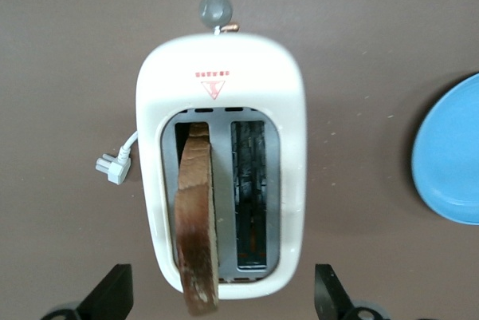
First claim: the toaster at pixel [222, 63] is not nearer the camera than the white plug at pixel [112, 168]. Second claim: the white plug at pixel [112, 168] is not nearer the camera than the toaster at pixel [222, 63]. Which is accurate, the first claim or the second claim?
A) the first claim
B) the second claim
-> B)
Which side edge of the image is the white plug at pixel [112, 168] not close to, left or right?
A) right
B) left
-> A)
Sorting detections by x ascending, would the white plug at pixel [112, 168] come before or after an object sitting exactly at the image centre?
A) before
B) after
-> A)
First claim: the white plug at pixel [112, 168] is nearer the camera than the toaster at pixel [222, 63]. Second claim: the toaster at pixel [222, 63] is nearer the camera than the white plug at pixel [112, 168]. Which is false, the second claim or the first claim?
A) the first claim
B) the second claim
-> A)
